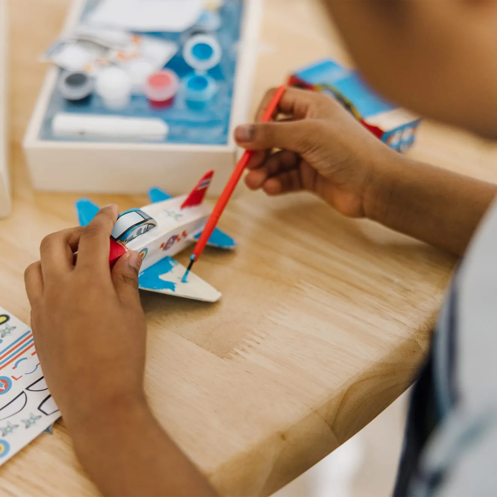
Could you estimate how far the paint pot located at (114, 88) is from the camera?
The paint pot located at (114, 88) sits 622mm from the camera.

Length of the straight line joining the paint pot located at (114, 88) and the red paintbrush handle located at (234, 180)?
Straight-line distance, the paint pot located at (114, 88) to the red paintbrush handle located at (234, 180): 120mm.

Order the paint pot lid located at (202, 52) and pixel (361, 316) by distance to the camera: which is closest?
The nearer to the camera, of the paint pot lid located at (202, 52) and pixel (361, 316), is pixel (361, 316).

